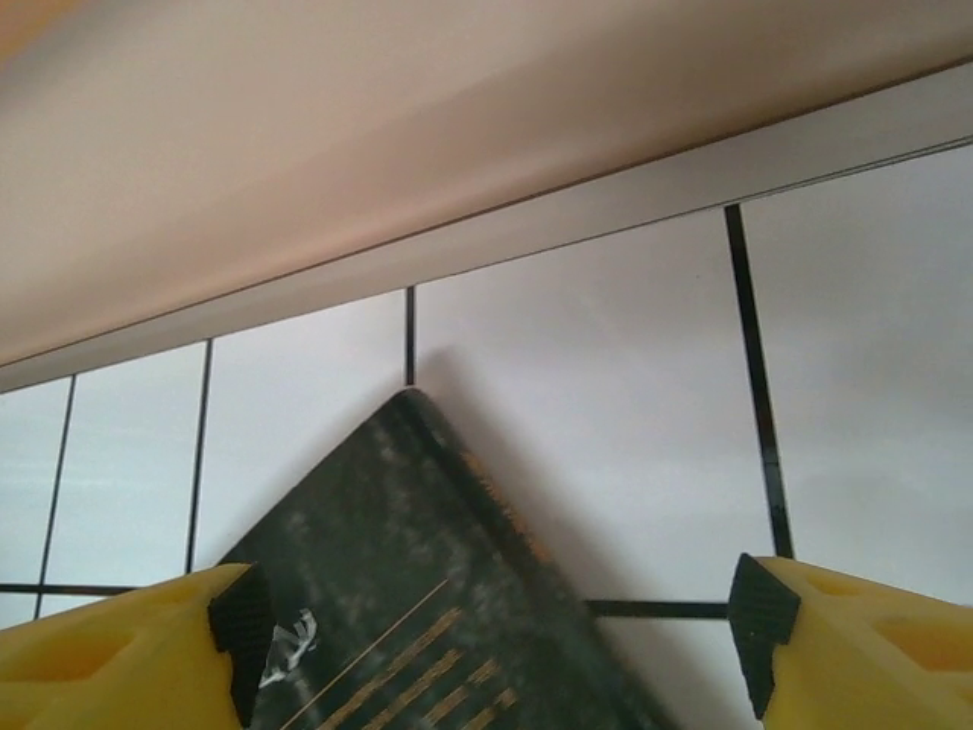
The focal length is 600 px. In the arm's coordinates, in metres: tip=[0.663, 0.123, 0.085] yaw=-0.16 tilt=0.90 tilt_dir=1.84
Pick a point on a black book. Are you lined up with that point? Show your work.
Black book: pixel (427, 615)
Spot straight below the gripper: (621, 584)
Offset right in the image ≈ -0.047 m
Offset up in the image ≈ -0.007 m
Image right, in the arm's axes = (cos(yaw), sin(yaw)) = (cos(-0.16), sin(-0.16)) = (0.987, -0.159)
Image up, in the arm's axes = (-sin(yaw), cos(yaw)) = (0.159, 0.987)
Move = offset right · image right + offset up · image up = -0.047 · (0.987, -0.159) + (-0.007) · (0.159, 0.987) = (-0.048, 0.001) m
Goal = tip + move = (0.663, 0.123) + (-0.048, 0.001) = (0.615, 0.124) m
Length of the move = √((-0.048)² + 0.001²) = 0.048 m
Lined up (within 0.02 m)? 0.048 ≥ 0.02, so no
